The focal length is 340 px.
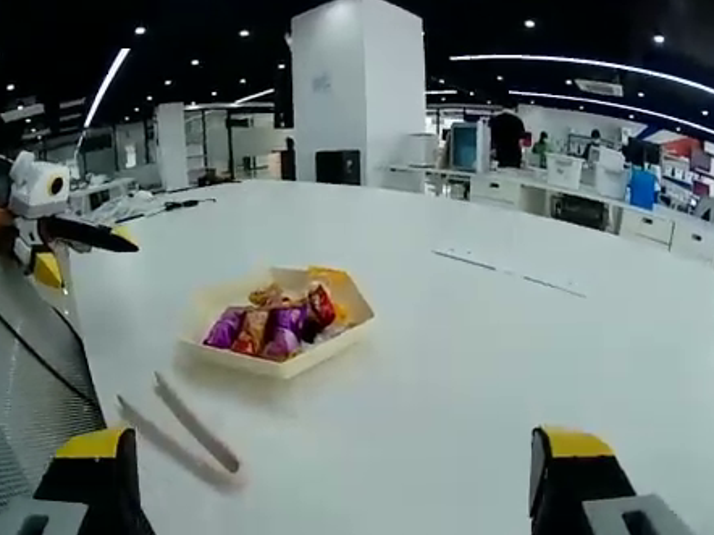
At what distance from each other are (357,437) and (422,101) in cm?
381.1

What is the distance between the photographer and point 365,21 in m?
2.56

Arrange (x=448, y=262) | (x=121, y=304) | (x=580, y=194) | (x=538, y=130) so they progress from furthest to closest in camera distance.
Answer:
(x=538, y=130)
(x=580, y=194)
(x=448, y=262)
(x=121, y=304)

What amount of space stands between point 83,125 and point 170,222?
6438mm

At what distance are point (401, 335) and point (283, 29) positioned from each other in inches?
185.71

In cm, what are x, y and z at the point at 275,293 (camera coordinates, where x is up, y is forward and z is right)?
(-3.3, 43.1, -10.5)

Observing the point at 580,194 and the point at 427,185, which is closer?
the point at 580,194

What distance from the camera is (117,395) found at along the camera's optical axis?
243 millimetres

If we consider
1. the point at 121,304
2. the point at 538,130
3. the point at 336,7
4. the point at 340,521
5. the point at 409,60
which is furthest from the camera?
the point at 538,130

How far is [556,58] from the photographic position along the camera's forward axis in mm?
3734

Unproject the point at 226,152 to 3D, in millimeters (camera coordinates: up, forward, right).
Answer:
(2097, 5594, -2312)

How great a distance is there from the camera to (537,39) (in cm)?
334.3

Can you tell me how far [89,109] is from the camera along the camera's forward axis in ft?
14.18

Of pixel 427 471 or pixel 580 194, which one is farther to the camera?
pixel 580 194

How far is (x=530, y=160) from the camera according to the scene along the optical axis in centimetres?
555.6

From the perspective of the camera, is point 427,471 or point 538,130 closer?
point 427,471

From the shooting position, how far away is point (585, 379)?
0.27 meters

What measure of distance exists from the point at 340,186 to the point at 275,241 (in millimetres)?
851

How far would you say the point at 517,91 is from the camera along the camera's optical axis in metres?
5.40

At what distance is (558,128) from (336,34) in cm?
517.1

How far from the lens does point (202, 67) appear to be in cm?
442.9

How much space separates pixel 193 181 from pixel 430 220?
6058 millimetres

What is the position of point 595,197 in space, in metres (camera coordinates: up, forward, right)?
(0.466, 1.786, 1.547)
